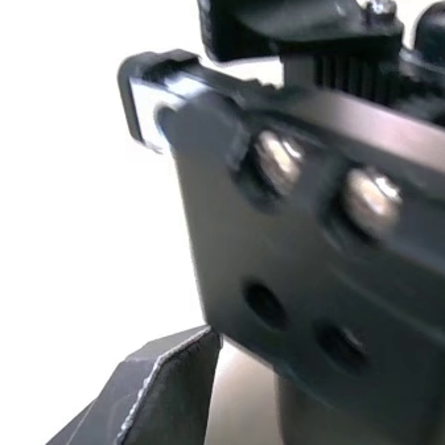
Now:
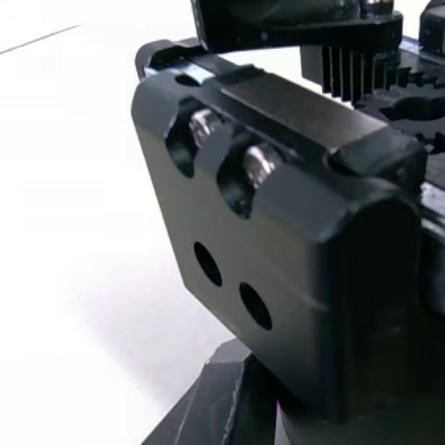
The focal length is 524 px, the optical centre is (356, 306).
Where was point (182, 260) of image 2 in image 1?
[220, 303]
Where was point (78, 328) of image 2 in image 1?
[38, 385]
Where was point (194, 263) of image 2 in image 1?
[238, 305]
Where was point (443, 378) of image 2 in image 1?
out of view
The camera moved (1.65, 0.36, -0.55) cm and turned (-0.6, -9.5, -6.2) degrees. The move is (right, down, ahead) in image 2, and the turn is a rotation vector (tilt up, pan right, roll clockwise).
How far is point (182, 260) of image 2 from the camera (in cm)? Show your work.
Same point in image 1: (220, 303)
Lens distortion: small
Without the rotation = (220, 303) rotated by (0.6, 9.5, 6.2) degrees = (311, 288)
Shift in x = 311 - 182 = 129 px
Pixels from centre = 311 - 356 = -45 px
Depth = (focal length * move right - pixels from centre * move ahead) / shift = (524 * 1.65 - (-45) * (-0.55)) / 129 = (864.6 - 24.75) / 129 = 839.85 / 129 = 6.5 cm
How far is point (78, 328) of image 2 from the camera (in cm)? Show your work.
Same point in image 1: (38, 385)
Lens distortion: small
Without the rotation = (38, 385) rotated by (0.6, 9.5, 6.2) degrees = (141, 346)
Shift in x = 141 - 78 = 63 px
Pixels from centre = 141 - 356 = -215 px
Depth = (focal length * move right - pixels from centre * move ahead) / shift = (524 * 1.65 - (-215) * (-0.55)) / 63 = (864.6 - 118.25) / 63 = 746.35 / 63 = 11.8 cm
